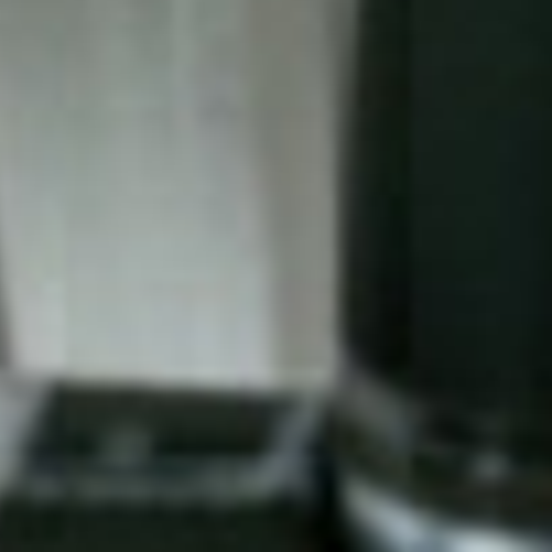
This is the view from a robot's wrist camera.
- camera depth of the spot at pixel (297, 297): 4.8in
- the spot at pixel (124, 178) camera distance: 5.0in
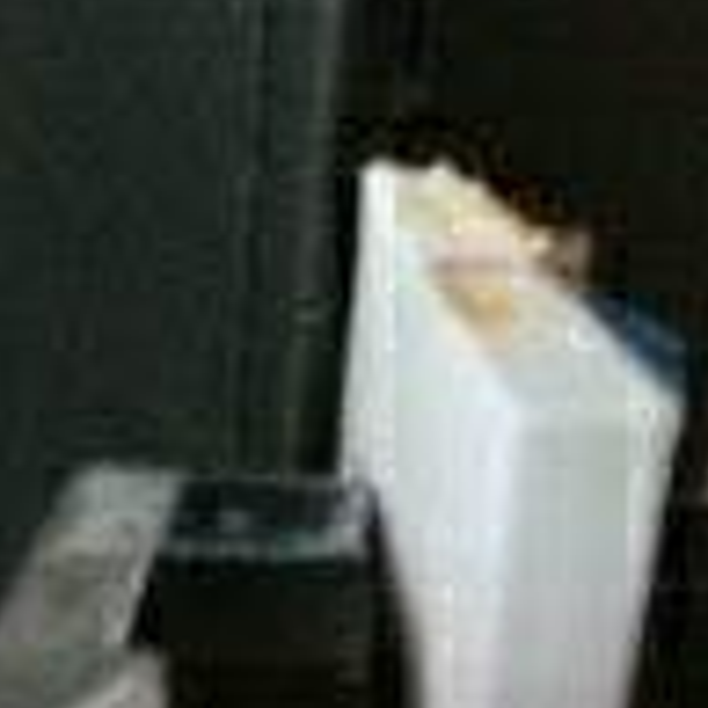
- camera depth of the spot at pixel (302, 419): 2.7in
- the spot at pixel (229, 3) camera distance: 2.6in
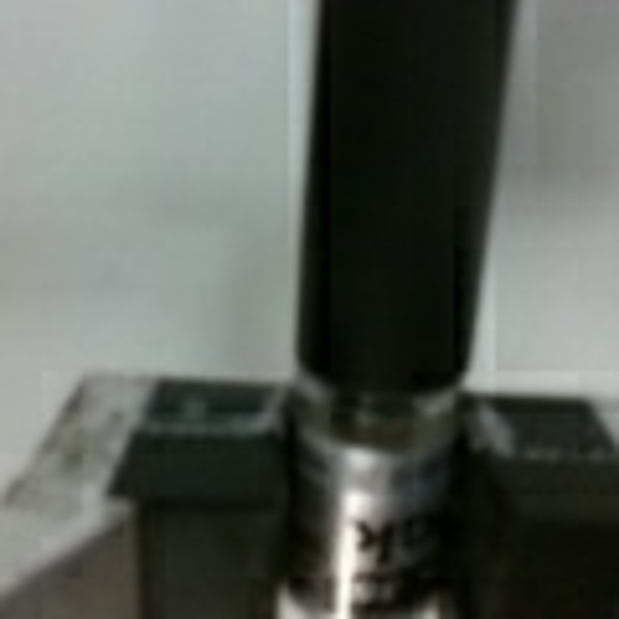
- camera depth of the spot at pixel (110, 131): 3.6in
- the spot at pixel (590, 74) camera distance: 3.3in
